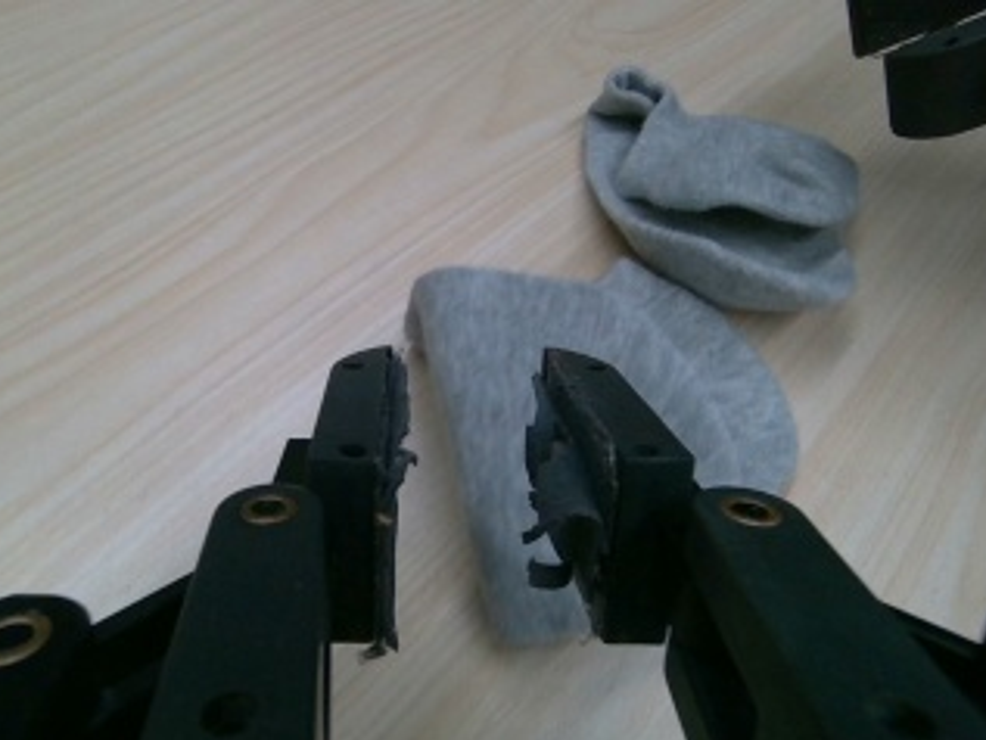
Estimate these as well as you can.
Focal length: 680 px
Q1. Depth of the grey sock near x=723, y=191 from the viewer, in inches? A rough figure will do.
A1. 7 in

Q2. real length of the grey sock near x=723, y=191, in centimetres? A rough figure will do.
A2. 8 cm

